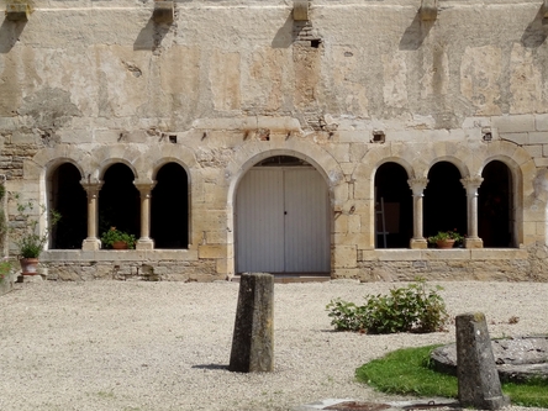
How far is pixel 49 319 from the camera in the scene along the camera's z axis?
39.5 feet

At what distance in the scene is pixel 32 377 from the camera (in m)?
8.57

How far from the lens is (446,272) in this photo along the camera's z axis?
1575 cm

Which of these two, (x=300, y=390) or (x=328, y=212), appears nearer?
(x=300, y=390)

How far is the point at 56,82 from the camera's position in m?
16.0

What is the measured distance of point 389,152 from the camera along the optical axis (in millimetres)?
15859

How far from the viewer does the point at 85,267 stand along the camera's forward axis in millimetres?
16003

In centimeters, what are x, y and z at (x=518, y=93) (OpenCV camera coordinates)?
(363, -166, 1577)

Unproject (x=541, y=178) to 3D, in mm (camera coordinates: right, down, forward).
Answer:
(3956, -401, 15783)

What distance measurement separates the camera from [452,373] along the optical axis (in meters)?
8.00

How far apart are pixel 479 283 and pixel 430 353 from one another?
6.92 m

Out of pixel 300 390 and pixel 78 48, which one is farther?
pixel 78 48

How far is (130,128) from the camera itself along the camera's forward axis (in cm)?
1595

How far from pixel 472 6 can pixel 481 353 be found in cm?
977

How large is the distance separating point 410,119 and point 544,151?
6.70 ft

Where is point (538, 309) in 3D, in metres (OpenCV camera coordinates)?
(3.08, 1.21, 12.43)

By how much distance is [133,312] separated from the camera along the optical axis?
12.6m

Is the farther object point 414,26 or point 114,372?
point 414,26

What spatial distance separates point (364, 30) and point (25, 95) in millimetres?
5144

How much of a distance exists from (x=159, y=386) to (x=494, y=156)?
29.6 ft

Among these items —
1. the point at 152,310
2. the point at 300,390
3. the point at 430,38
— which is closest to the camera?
the point at 300,390

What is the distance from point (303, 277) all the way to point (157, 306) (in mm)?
3397

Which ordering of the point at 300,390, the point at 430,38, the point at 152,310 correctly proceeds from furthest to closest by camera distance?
the point at 430,38 > the point at 152,310 > the point at 300,390
